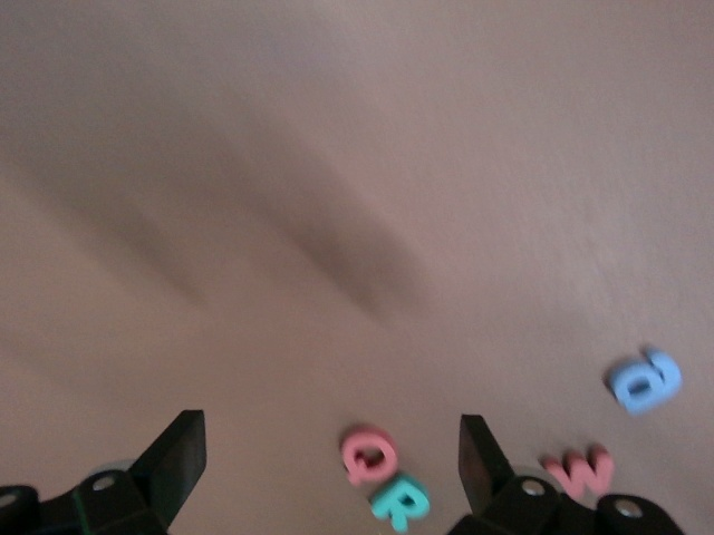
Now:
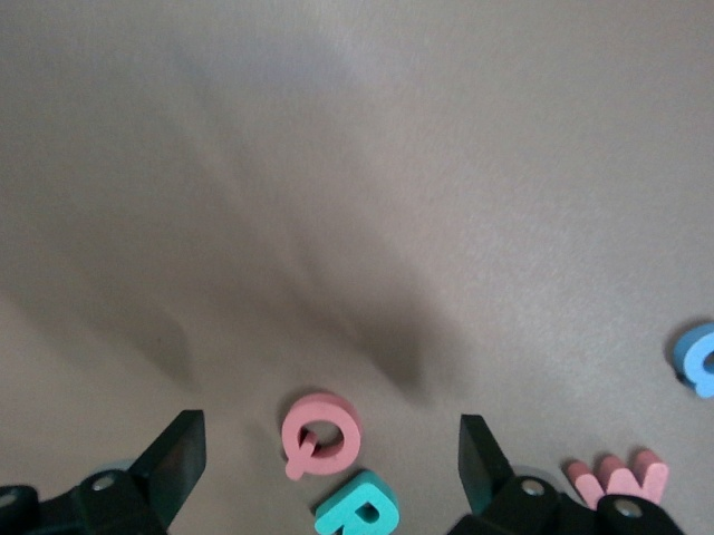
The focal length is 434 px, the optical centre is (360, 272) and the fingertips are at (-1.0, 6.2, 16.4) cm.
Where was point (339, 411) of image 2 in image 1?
[379, 439]
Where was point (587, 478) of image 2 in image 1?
[558, 470]
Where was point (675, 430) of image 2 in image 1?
[616, 436]
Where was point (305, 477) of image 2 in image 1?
[362, 483]
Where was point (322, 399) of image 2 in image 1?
[367, 431]
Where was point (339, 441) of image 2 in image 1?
[382, 459]
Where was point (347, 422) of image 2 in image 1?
[385, 446]
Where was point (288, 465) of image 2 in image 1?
[349, 475]
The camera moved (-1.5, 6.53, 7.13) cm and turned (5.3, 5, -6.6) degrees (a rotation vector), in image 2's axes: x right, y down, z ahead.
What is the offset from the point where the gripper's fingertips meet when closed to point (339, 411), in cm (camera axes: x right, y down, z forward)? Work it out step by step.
In image 1: (379, 439)
Lens distortion: small
Corrected for the turn = (379, 439) rotated by (-5.3, -5, 6.6) degrees = (319, 486)
Disparity in y = 486 - 411 = 75 px
Pixels from centre = 486 - 272 = 214 px
Depth = (focal length × move down - pixels from centre × move ahead) / disparity = (434 × 6.53 - 214 × 7.13) / 75 = (2834.02 - 1525.82) / 75 = 1308.2 / 75 = 17.4 cm
Right of the camera = (x - centre x) × depth / focal length = (339 - 360) × 17.4 / 434 = -0.8 cm
Down from the camera = (y - centre y) × depth / focal length = (411 - 272) × 17.4 / 434 = 5.6 cm
From the fingertips = (right, down, depth) - fingertips = (-0.8, 5.6, 17.4) - (-1.0, 6.2, 16.4) = (0.2, -0.6, 1.0) cm
Between the fingers? maybe
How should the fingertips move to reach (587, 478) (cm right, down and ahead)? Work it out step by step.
In image 1: (558, 470)
Lens distortion: small
Corrected for the turn = (558, 470) rotated by (-5.3, -5, 6.6) degrees = (496, 533)
Disparity in x = 496 - 587 = -91 px
Pixels from centre = 496 - 360 = 136 px
Depth = (focal length × move right - pixels from centre × move ahead) / disparity = (434 × (-1.5) - 136 × 7.13) / (-91) = (-651 - 969.68) / (-91) = -1620.68 / (-91) = 17.8 cm
Right of the camera ≈ 9.4 cm
Down from the camera ≈ 8.6 cm
From the fingertips = (right, down, depth) - fingertips = (9.4, 8.6, 17.8) - (-1.0, 6.2, 16.4) = (10.4, 2.4, 1.4) cm
Between the fingers? no
